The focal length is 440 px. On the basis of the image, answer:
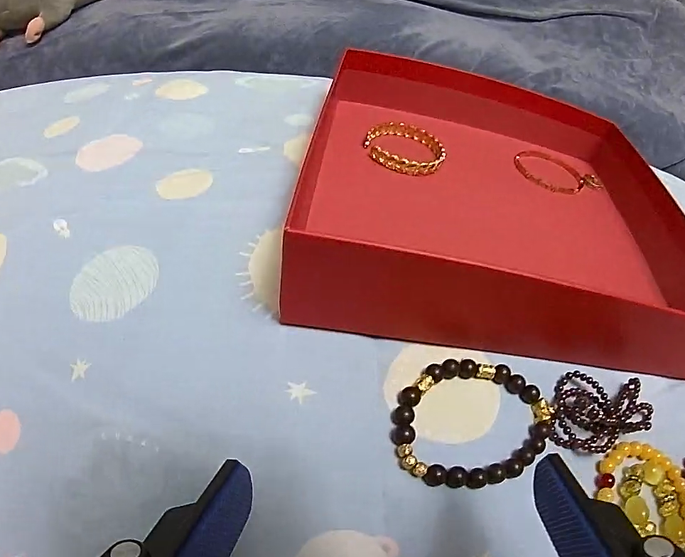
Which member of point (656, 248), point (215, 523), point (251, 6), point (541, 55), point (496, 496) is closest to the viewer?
point (215, 523)

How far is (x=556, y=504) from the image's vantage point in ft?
0.286

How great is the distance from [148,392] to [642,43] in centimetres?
137.9

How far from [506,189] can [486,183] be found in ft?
0.049

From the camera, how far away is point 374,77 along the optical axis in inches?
12.88

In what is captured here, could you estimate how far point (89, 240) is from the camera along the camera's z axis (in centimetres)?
20.5

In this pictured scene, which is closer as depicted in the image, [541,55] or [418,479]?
[418,479]

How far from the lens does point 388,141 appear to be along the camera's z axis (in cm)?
30.5

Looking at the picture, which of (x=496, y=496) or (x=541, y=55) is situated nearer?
(x=496, y=496)

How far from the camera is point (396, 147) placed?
0.981 feet

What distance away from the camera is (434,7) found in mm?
960

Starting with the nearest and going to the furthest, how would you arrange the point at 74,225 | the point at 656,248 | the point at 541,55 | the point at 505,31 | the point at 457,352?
1. the point at 457,352
2. the point at 74,225
3. the point at 656,248
4. the point at 541,55
5. the point at 505,31

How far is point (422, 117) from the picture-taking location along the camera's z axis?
13.48 inches

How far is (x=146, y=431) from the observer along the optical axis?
14.2cm

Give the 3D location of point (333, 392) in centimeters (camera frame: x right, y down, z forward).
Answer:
(-0.4, 4.3, 16.3)

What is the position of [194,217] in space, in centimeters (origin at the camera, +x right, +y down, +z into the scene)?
(-7.9, -3.4, 22.5)

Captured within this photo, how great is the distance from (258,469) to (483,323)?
0.104 m

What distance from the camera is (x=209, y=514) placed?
8.3 cm

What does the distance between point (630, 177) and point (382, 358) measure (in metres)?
0.266

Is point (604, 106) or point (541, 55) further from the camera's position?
point (541, 55)

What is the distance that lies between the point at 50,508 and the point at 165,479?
49 mm

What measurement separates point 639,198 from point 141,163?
354 millimetres

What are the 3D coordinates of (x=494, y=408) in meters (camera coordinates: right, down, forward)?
(0.062, 0.053, 0.166)
